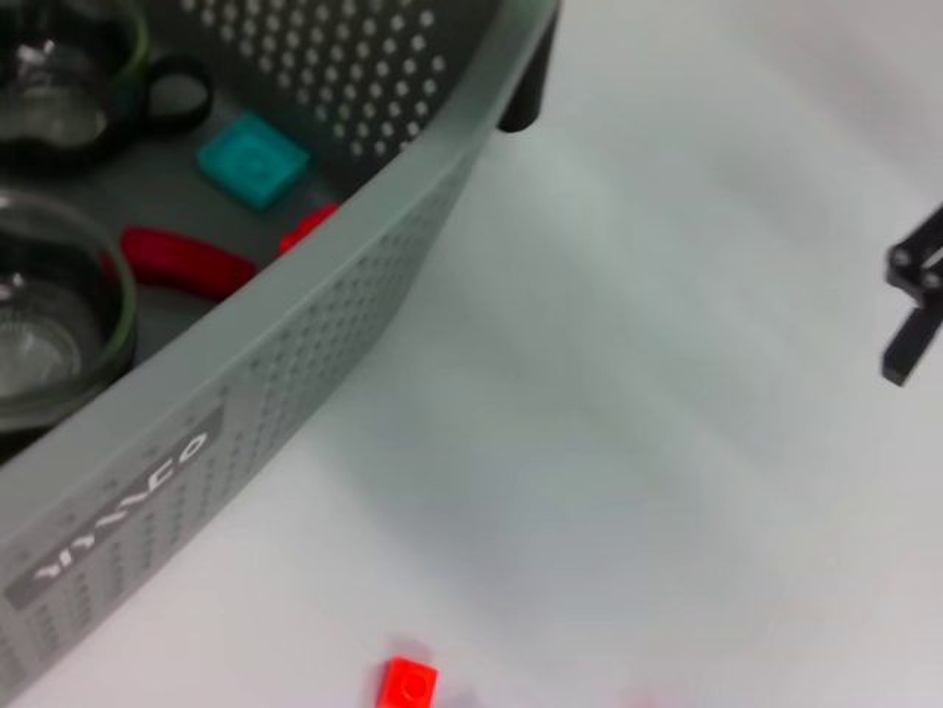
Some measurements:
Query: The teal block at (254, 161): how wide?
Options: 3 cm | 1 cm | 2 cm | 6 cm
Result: 3 cm
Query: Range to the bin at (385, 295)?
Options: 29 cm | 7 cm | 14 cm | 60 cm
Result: 29 cm
